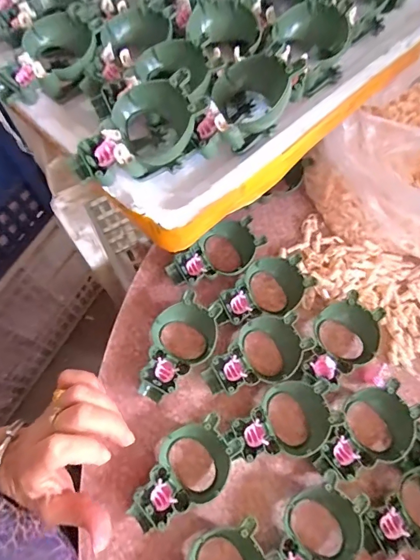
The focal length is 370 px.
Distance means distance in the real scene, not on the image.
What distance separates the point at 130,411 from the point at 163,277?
0.135 metres

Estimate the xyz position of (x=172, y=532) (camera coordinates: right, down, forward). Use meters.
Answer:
(-0.031, 0.210, 0.309)

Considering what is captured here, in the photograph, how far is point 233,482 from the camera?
0.323 meters

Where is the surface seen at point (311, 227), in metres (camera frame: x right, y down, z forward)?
(0.111, -0.057, 0.405)

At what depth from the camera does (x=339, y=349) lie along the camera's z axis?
36.8 cm

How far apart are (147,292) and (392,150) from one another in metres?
0.294

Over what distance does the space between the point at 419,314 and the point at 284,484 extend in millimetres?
211

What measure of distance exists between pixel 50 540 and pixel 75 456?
0.108 meters

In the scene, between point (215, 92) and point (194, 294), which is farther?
point (194, 294)

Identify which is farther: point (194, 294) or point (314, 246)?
point (314, 246)

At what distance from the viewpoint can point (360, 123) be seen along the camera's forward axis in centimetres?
37.4

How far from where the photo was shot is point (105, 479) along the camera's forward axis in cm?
32.3

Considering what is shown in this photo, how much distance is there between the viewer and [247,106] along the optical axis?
0.301 metres

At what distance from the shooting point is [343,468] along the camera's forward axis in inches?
12.38

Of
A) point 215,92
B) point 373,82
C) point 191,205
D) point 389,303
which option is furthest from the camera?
point 389,303

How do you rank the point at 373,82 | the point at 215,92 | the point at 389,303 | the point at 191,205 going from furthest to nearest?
the point at 389,303
the point at 373,82
the point at 215,92
the point at 191,205

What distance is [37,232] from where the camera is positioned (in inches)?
30.29

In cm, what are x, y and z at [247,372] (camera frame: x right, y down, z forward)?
(3.4, 8.6, 34.4)

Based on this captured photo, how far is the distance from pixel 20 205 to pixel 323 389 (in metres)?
0.661

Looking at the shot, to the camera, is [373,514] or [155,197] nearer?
[155,197]

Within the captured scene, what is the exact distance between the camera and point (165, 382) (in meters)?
0.339

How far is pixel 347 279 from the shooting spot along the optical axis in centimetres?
38.0
